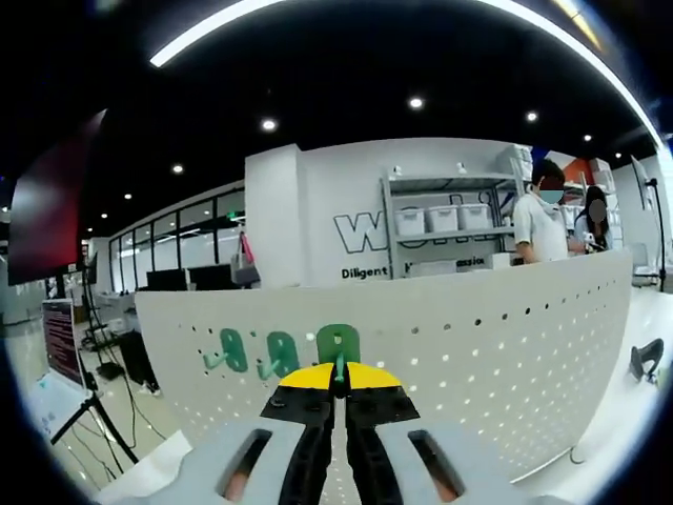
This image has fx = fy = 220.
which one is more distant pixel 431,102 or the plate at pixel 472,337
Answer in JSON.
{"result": "pixel 431,102"}
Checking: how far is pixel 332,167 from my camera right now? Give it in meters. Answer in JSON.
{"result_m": 2.63}
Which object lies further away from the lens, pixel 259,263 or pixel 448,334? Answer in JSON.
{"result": "pixel 259,263"}
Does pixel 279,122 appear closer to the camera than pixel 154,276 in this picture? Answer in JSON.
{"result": false}
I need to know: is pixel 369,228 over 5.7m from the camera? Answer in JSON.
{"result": false}
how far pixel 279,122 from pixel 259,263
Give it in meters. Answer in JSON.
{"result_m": 1.88}
